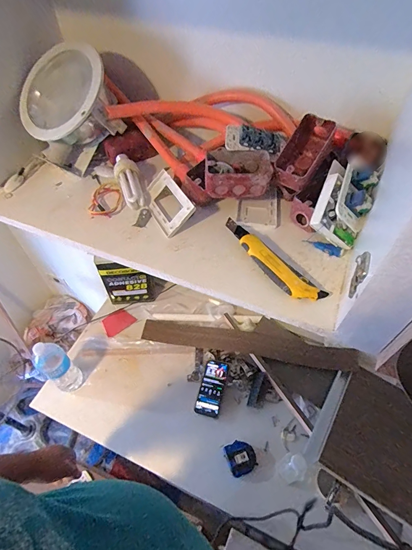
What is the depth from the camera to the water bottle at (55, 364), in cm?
93.2
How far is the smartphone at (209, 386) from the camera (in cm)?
98.0
